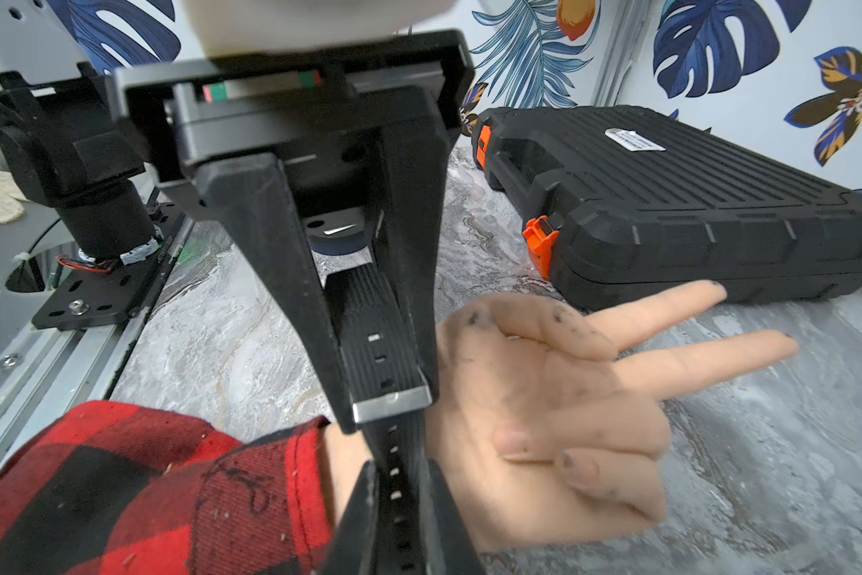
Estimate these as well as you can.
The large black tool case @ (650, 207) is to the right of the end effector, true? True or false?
true
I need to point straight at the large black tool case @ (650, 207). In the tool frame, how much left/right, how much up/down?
right 20.0 cm, then up 2.4 cm
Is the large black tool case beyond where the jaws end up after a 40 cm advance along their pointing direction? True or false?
false
